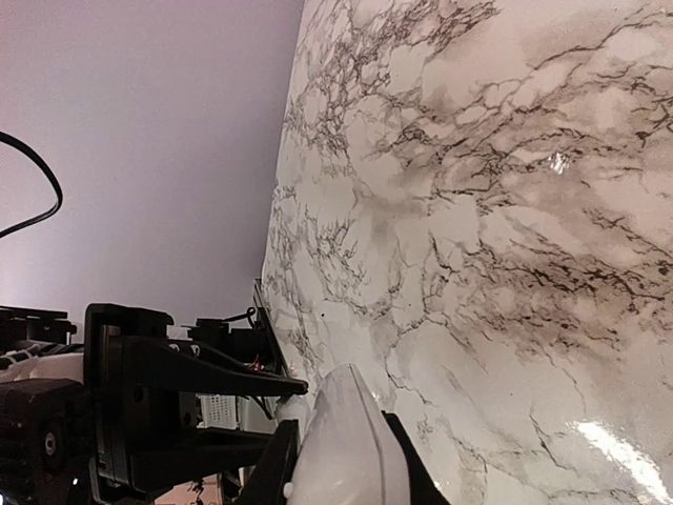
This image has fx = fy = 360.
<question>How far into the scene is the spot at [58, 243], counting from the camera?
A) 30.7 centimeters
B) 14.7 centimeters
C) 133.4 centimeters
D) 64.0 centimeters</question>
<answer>D)</answer>
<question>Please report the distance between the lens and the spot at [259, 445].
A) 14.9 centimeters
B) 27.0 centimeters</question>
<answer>A)</answer>
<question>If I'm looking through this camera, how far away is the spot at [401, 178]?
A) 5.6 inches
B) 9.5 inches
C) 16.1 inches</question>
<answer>B)</answer>
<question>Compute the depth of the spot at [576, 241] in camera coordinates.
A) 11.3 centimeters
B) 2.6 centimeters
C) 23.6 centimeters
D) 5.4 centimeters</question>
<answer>A)</answer>
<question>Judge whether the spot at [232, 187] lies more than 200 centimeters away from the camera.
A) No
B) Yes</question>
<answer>A)</answer>
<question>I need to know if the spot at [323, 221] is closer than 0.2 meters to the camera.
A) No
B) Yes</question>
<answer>A)</answer>
